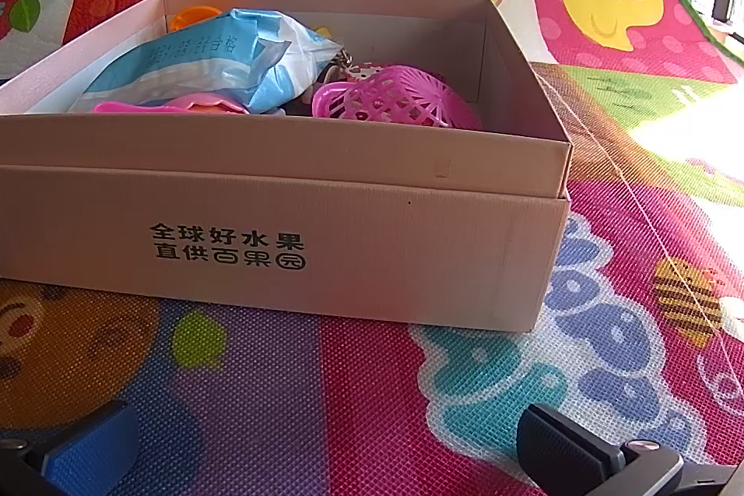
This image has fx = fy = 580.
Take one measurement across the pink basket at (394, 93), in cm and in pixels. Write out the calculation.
True size: about 5.8 cm
Edges: (319, 88), (462, 99)
Size in the image = sqrt((462 - 319)^2 + (99 - 88)^2) = 143 px
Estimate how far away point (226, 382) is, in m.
0.169
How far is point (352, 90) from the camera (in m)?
0.221
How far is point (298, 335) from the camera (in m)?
0.184
